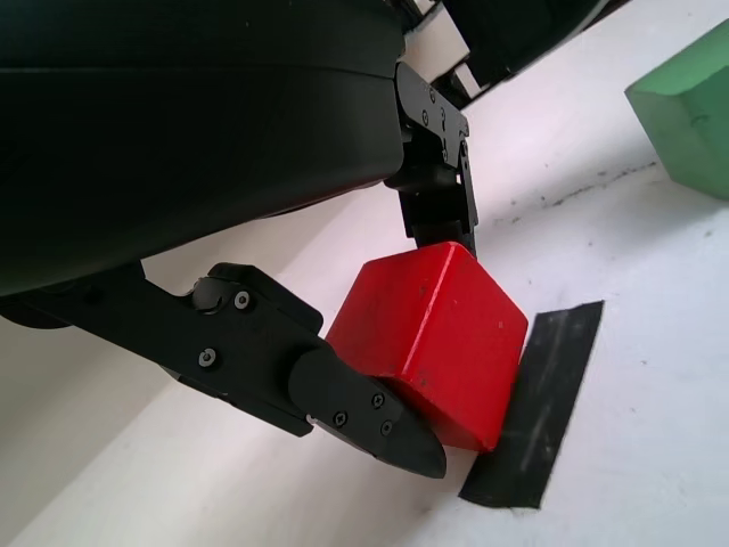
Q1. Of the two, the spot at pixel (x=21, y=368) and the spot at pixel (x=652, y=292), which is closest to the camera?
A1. The spot at pixel (x=652, y=292)

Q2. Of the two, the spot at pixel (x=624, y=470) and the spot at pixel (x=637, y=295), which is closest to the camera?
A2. The spot at pixel (x=624, y=470)

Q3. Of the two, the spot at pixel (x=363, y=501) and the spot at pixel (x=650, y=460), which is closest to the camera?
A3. The spot at pixel (x=650, y=460)

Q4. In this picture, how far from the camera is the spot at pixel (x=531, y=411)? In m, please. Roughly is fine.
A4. 0.14 meters

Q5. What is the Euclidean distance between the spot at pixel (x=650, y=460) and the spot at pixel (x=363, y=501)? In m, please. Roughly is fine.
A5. 0.09 meters

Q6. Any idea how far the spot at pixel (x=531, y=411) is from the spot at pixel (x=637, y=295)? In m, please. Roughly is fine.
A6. 0.06 meters

